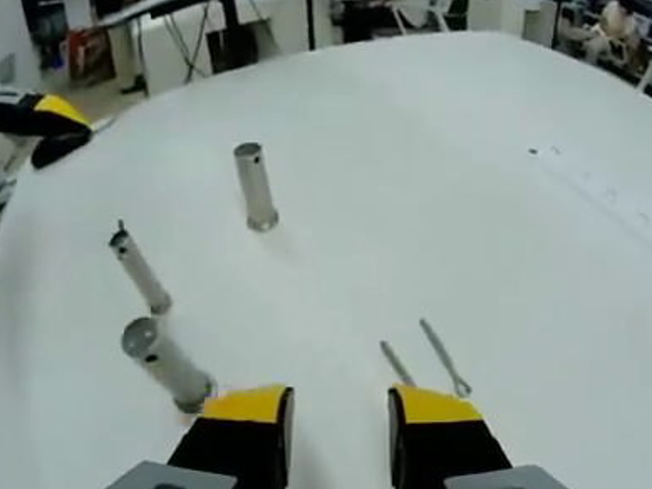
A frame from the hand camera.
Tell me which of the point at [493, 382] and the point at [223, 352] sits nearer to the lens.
point at [493, 382]
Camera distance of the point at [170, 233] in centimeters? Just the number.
27
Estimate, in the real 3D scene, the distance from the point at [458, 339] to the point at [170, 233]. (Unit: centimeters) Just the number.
22
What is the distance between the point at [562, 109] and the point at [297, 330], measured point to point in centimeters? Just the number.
48
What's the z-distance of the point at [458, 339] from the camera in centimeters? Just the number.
19
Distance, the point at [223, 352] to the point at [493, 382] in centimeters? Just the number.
15
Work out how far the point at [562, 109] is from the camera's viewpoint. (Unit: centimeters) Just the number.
40
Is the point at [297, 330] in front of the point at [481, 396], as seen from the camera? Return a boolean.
False
